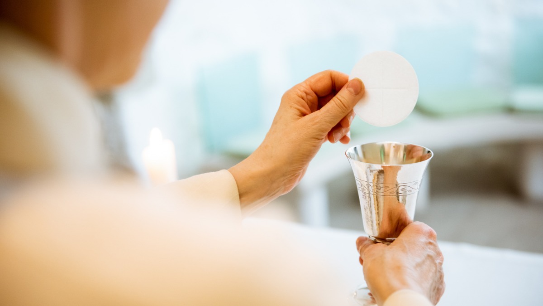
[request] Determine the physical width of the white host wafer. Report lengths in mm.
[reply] About 74 mm.
